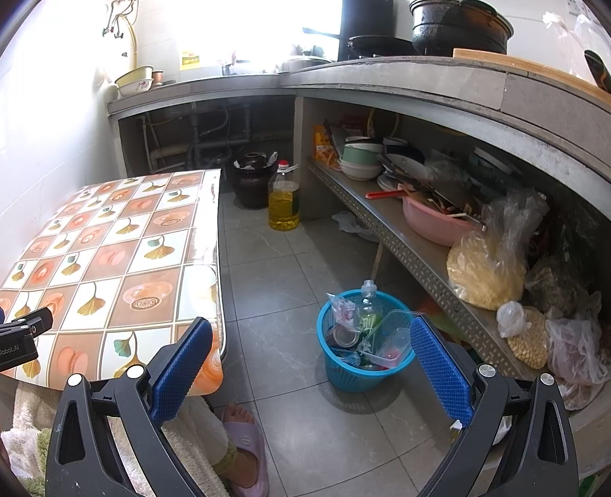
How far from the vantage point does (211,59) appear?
4.044 feet

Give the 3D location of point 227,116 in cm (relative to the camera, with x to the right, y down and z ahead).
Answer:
(-47.3, -79.3, 127.3)

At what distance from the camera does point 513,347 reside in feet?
0.941

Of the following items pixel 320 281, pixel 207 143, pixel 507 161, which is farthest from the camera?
pixel 207 143

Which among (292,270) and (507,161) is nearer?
(507,161)

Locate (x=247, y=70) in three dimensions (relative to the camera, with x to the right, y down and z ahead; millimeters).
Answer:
(-390, -1175, 1283)

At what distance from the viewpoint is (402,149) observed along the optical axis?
0.973m

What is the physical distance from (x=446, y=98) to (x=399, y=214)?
16.86 inches

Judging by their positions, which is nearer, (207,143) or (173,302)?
(173,302)

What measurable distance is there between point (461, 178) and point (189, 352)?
80.7cm

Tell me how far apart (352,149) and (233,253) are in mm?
661

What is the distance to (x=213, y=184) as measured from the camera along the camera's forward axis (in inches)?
20.70

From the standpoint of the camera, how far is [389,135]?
3.659 ft

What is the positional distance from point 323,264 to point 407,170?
0.507m

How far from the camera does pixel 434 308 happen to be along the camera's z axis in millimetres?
656

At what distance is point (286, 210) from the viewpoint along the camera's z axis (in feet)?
3.879

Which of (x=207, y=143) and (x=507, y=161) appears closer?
(x=507, y=161)

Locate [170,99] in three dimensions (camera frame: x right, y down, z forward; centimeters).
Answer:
(-66.4, -72.5, 90.5)

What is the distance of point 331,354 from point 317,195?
893 mm

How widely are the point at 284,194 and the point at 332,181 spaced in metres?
0.329

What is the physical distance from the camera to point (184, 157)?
1.483 metres

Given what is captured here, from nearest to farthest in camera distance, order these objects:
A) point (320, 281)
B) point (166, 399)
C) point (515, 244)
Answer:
1. point (166, 399)
2. point (515, 244)
3. point (320, 281)

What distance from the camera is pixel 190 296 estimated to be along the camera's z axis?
254mm
